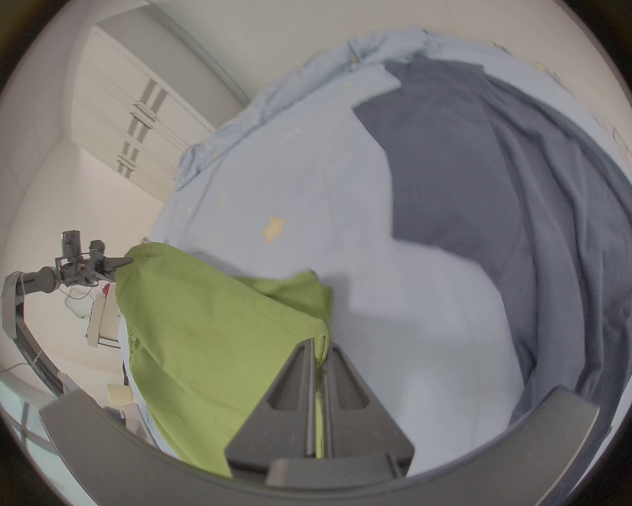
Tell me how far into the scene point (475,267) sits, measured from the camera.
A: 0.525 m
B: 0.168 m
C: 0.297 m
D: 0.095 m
D: 0.095 m
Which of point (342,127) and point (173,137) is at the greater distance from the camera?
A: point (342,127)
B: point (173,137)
B: point (173,137)
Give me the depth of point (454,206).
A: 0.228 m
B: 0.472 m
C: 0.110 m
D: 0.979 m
C: 0.110 m
